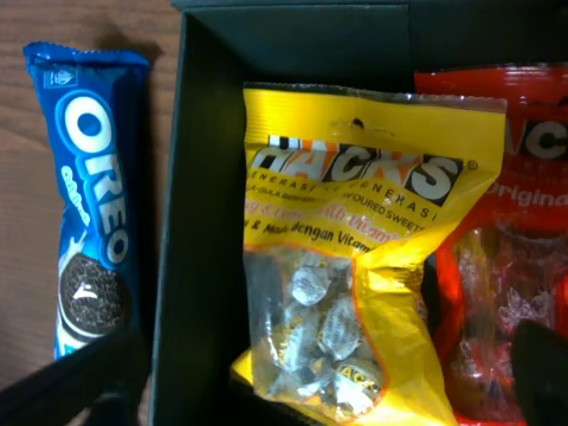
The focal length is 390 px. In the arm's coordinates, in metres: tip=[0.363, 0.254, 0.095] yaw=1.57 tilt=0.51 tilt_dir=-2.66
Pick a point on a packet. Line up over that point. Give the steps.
Packet: pixel (375, 163)
Going straight down, the gripper lands at: (361, 301)
Error right in the image ≈ 0.006 m
Error up in the image ≈ 0.053 m
Image right, in the arm's axes = (cos(yaw), sin(yaw)) = (cos(1.57), sin(1.57)) = (0.001, 1.000)
Image up, in the arm's axes = (-sin(yaw), cos(yaw)) = (-1.000, 0.001)
Move = error right · image right + error up · image up = 0.006 · (0.001, 1.000) + 0.053 · (-1.000, 0.001) = (-0.053, 0.006) m
New position = tip + move = (0.363, 0.254) + (-0.053, 0.006) = (0.310, 0.260) m
Length of the move = √((-0.053)² + 0.006²) = 0.053 m
Lined up to begin with (within 0.02 m)? 0.053 ≥ 0.02, so no
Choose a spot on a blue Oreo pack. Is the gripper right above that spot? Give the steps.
Blue Oreo pack: pixel (88, 82)
Going straight down, the gripper lands at: (361, 301)
Error right in the image ≈ -0.142 m
Error up in the image ≈ 0.102 m
Image right, in the arm's axes = (cos(yaw), sin(yaw)) = (cos(1.57), sin(1.57)) = (0.001, 1.000)
Image up, in the arm's axes = (-sin(yaw), cos(yaw)) = (-1.000, 0.001)
Move = error right · image right + error up · image up = -0.142 · (0.001, 1.000) + 0.102 · (-1.000, 0.001) = (-0.102, -0.142) m
New position = tip + move = (0.363, 0.254) + (-0.102, -0.142) = (0.261, 0.112) m
Length of the move = √((-0.102)² + (-0.142)²) = 0.175 m
Lined up (within 0.02 m)? 0.175 ≥ 0.02, so no
